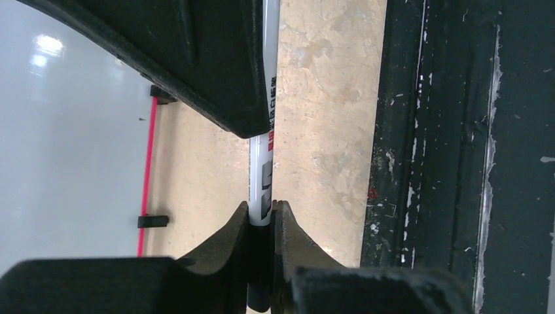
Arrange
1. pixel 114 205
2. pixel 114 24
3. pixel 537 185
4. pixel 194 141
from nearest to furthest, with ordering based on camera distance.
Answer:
pixel 114 24 → pixel 537 185 → pixel 114 205 → pixel 194 141

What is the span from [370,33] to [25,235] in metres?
0.374

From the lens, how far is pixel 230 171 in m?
0.317

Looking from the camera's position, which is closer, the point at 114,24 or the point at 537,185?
the point at 114,24

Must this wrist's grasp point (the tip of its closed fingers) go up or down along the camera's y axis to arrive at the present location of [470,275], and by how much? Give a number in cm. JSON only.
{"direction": "down", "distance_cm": 7.6}

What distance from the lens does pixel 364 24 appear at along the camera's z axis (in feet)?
0.969

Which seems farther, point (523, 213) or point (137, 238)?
point (137, 238)

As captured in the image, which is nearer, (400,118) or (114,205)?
(400,118)

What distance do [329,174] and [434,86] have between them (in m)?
0.131

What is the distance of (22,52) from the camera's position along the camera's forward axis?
231 millimetres

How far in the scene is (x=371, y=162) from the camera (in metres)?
0.279

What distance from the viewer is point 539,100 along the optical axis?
23.9 cm

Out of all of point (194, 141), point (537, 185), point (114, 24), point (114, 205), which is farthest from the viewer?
point (194, 141)

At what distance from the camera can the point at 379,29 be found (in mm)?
291

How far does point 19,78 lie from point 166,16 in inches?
9.47

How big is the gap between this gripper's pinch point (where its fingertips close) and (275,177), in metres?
0.154

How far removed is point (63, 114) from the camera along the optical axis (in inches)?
10.06

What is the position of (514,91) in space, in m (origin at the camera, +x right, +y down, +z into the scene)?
(0.205, -0.060, 0.245)

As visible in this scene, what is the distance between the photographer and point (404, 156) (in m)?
0.270

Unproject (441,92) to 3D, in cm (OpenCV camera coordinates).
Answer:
(15.1, -6.4, 26.5)

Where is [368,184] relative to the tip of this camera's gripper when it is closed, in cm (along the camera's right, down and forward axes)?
(9.4, 0.0, 12.9)

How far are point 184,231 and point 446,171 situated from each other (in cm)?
28.1

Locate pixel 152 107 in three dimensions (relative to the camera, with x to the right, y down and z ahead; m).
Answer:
(-0.151, -0.061, 0.327)

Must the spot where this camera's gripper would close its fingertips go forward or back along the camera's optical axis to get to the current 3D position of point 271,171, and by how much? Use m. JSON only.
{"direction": "back", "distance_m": 0.031}

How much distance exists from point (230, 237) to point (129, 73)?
0.929 ft

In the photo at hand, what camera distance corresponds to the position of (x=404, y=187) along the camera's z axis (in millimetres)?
267

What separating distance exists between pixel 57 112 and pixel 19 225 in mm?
102
